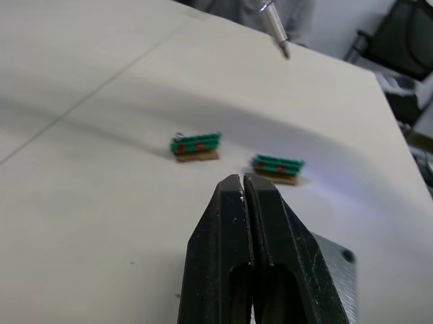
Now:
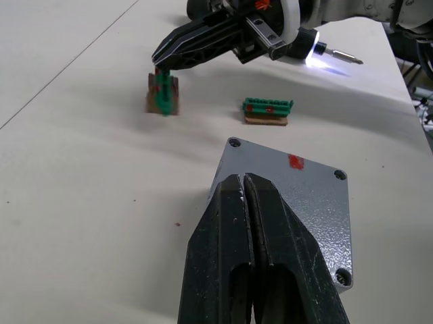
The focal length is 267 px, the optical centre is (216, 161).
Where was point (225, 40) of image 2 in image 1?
moved
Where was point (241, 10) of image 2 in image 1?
moved
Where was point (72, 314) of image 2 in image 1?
out of view
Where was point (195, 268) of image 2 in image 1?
on the gripper
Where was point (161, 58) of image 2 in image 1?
moved
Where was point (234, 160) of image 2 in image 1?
hidden
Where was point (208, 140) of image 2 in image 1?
hidden
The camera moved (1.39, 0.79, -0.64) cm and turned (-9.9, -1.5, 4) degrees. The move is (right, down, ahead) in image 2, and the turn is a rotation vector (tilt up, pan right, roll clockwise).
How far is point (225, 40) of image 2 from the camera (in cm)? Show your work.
In image 1: it moved, so can't triangulate
Estimated depth ≈ 20.5 cm
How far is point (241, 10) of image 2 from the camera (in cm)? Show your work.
In image 1: it moved, so can't triangulate
Estimated depth ≈ 19.3 cm
